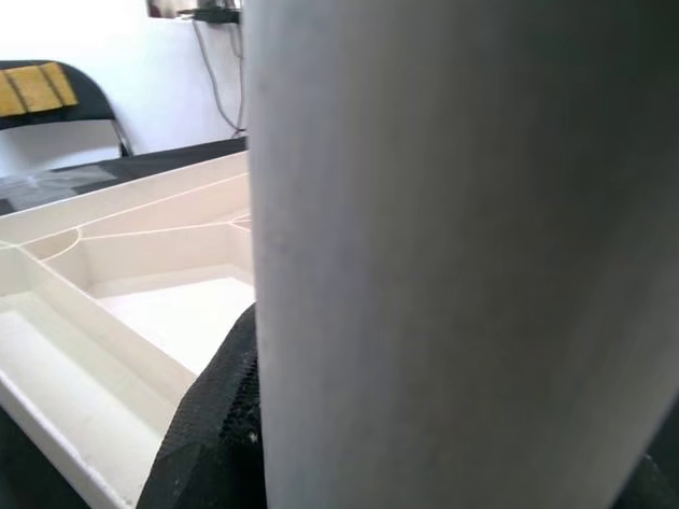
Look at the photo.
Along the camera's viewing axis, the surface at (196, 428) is 61 mm out.
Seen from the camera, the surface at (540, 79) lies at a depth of 42 mm.
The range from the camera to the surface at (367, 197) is 48 mm.
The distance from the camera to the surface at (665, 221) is 47 mm.
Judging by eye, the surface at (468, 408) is 58 mm from the camera.
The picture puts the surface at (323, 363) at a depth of 58 mm.
